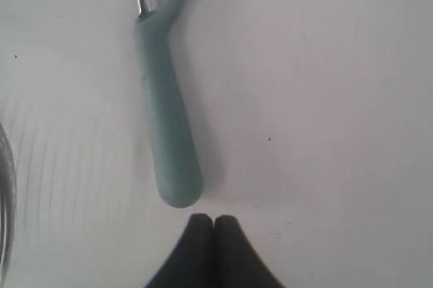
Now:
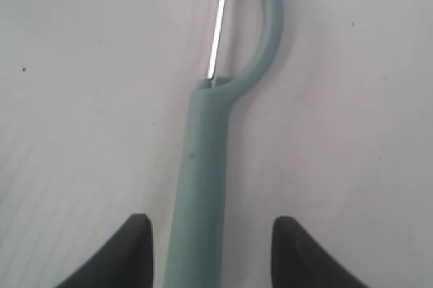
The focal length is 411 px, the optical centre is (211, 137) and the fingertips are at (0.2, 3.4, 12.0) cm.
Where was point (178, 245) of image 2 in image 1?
[156, 149]
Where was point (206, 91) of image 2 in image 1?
[141, 23]
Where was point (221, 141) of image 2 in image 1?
[165, 60]
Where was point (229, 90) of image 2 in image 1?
[159, 17]
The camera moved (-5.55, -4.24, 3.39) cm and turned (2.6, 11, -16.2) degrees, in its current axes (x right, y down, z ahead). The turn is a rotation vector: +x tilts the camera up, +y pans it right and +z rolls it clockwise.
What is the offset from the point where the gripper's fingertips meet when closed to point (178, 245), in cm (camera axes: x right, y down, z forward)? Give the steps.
In image 1: (156, 149)
Lens distortion: small
With the camera's turn undone = (156, 149) rotated by (-2.6, -11, 16.2) degrees = (69, 140)
Disparity in x = 69 − 178 = -109 px
Pixels from centre = 69 − 211 = -142 px
Depth = (focal length × move right − pixels from centre × move ahead) ÷ disparity = (411 × (-5.55) − (-142) × 3.39) ÷ (-109) = (-2281.05 − (-481.38)) ÷ (-109) = -1799.67 ÷ (-109) = 16.5 cm
Right of the camera = (x − centre x) × depth ÷ focal length = (178 − 211) × 16.5 ÷ 411 = -1.3 cm
Down from the camera = (y − centre y) × depth ÷ focal length = (245 − 137) × 16.5 ÷ 411 = 4.3 cm
From the fingertips = (right, down, depth) − fingertips = (-1.3, 4.3, 16.5) − (0.2, 3.4, 12.0) = (-1.5, 0.9, 4.5) cm
Is that point where the fingertips would close? no
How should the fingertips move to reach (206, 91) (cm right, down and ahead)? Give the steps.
In image 1: (141, 23)
Lens distortion: small
With the camera's turn undone = (141, 23) rotated by (-2.6, -11, 16.2) degrees = (93, 11)
Disparity in x = 93 − 206 = -113 px
Pixels from centre = 93 − 211 = -118 px
Depth = (focal length × move right − pixels from centre × move ahead) ÷ disparity = (411 × (-5.55) − (-118) × 3.39) ÷ (-113) = (-2281.05 − (-400.02)) ÷ (-113) = -1881.03 ÷ (-113) = 16.6 cm
Right of the camera = (x − centre x) × depth ÷ focal length = (206 − 211) × 16.6 ÷ 411 = -0.2 cm
Down from the camera = (y − centre y) × depth ÷ focal length = (91 − 137) × 16.6 ÷ 411 = -1.9 cm
From the fingertips = (right, down, depth) − fingertips = (-0.2, -1.9, 16.6) − (0.2, 3.4, 12.0) = (-0.4, -5.3, 4.6) cm
Is that point where the fingertips would close? no
